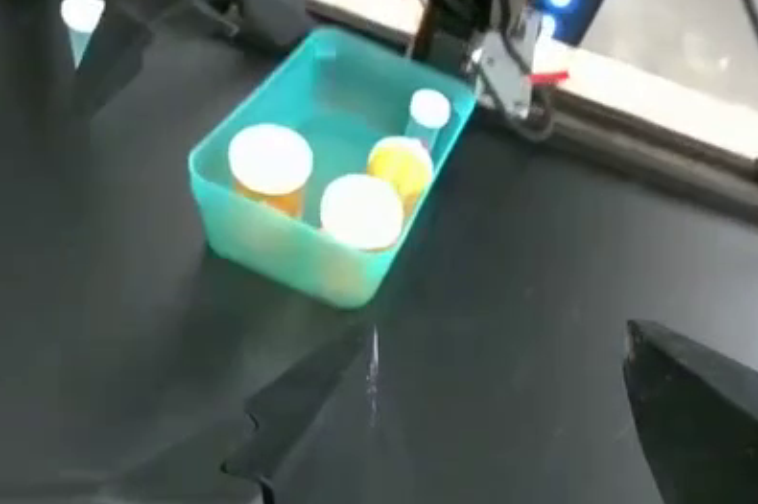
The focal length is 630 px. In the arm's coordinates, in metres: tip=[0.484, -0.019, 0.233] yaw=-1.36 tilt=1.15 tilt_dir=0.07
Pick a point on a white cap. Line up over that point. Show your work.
White cap: at (269, 148)
Where the gripper would land: below the image
Gap right in the image ≈ -0.075 m
Gap up in the image ≈ 0.226 m
Image right, in the arm's axes = (cos(yaw), sin(yaw)) = (cos(-1.36), sin(-1.36)) = (0.209, -0.978)
Image up, in the arm's axes = (-sin(yaw), cos(yaw)) = (0.978, 0.209)
Move = gap right × image right + gap up × image up = -0.075 × (0.209, -0.978) + 0.226 × (0.978, 0.209) = (0.205, 0.121) m
Target = tip + move = (0.484, -0.019) + (0.205, 0.121) = (0.689, 0.102) m
Distance to move = √(0.205² + 0.121²) = 0.238 m
Already lined up (within 0.02 m)? 0.238 ≥ 0.02, so no
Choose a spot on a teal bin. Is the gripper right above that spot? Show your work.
Teal bin: at (340, 87)
Where the gripper would land: below the image
Gap right in the image ≈ -0.047 m
Gap up in the image ≈ 0.353 m
Image right, in the arm's axes = (cos(yaw), sin(yaw)) = (cos(-1.36), sin(-1.36)) = (0.209, -0.978)
Image up, in the arm's axes = (-sin(yaw), cos(yaw)) = (0.978, 0.209)
Move = gap right × image right + gap up × image up = -0.047 × (0.209, -0.978) + 0.353 × (0.978, 0.209) = (0.335, 0.120) m
Target = tip + move = (0.484, -0.019) + (0.335, 0.120) = (0.819, 0.101) m
Distance to move = √(0.335² + 0.120²) = 0.356 m
Lined up (within 0.02 m)? 0.356 ≥ 0.02, so no
